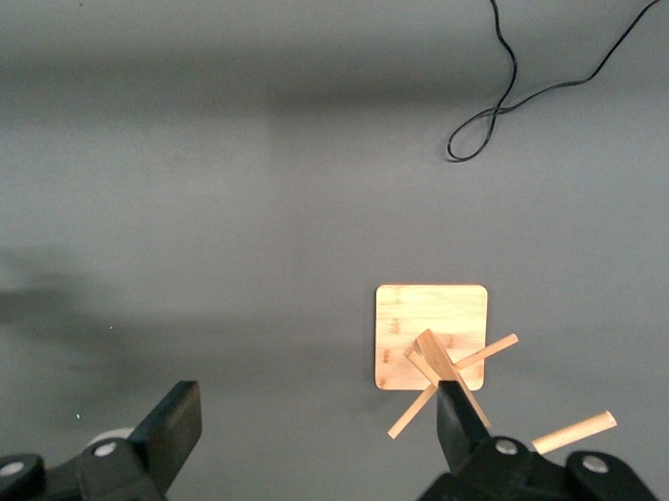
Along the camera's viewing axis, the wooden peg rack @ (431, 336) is five hundred fifty-eight millimetres out.
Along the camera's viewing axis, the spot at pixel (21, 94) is five hundred seventy-nine millimetres out.
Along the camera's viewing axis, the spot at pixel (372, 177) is five hundred seventy-three millimetres out.
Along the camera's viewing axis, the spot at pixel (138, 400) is six hundred thirty-four millimetres out.
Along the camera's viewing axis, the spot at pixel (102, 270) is six hundred nine millimetres out.
